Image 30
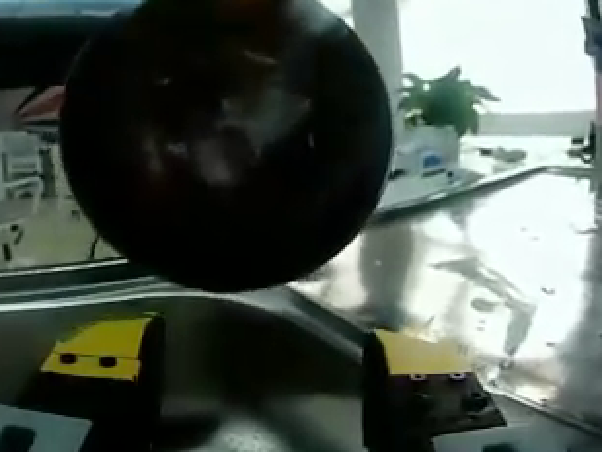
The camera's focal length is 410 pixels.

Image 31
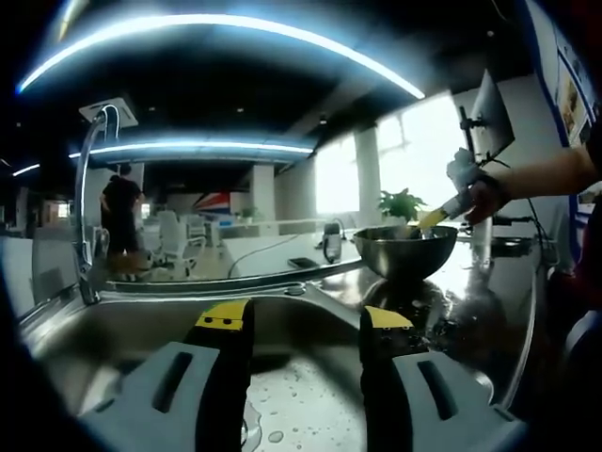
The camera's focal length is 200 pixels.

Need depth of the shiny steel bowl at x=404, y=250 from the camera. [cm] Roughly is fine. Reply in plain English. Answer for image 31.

The picture puts the shiny steel bowl at x=404, y=250 at a depth of 28 centimeters.

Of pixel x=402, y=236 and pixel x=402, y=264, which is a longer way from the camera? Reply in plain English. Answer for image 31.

In terms of distance to the camera, between pixel x=402, y=236 and pixel x=402, y=264 the larger belongs to pixel x=402, y=236.

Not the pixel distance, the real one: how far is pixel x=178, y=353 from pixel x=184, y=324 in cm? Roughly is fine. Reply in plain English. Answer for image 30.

The distance of pixel x=178, y=353 from pixel x=184, y=324 is about 3 centimeters.

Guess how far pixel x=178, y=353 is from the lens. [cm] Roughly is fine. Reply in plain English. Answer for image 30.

Measured from the camera, pixel x=178, y=353 is 32 centimeters away.

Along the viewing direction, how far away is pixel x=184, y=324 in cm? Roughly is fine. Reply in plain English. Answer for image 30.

The scene depth at pixel x=184, y=324 is 32 centimeters.

